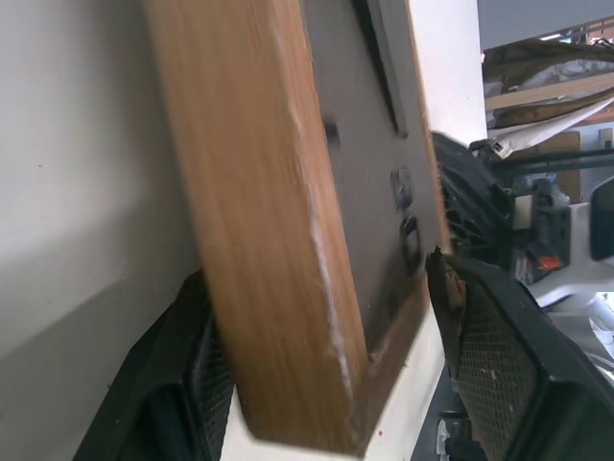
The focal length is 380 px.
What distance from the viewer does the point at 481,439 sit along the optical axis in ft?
0.245

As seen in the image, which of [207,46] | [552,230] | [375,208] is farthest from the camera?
[552,230]

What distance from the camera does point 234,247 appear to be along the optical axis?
63 millimetres

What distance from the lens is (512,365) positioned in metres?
0.063

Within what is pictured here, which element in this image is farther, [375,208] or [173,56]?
[375,208]

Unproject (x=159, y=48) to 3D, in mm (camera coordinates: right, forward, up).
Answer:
(-25, 64, 31)

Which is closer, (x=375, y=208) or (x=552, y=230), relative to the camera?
(x=375, y=208)

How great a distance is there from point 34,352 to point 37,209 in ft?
0.080

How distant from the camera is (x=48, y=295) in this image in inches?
2.58

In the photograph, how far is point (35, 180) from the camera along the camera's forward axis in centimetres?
6.4

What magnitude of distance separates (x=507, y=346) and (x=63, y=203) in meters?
0.082

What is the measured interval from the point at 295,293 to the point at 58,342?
0.142 ft

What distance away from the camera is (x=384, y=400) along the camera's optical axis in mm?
78

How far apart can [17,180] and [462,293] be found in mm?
88

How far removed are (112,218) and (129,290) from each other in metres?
0.014

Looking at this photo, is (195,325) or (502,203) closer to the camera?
(195,325)

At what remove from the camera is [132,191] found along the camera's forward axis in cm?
7.7

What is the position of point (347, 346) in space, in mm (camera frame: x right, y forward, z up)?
(7, 64, -19)

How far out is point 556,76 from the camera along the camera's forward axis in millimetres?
1042

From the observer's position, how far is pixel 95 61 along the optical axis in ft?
0.232

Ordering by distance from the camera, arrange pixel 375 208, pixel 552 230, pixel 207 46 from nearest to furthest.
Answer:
pixel 207 46 → pixel 375 208 → pixel 552 230

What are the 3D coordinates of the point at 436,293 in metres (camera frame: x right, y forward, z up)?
(0.033, 0.097, -0.016)
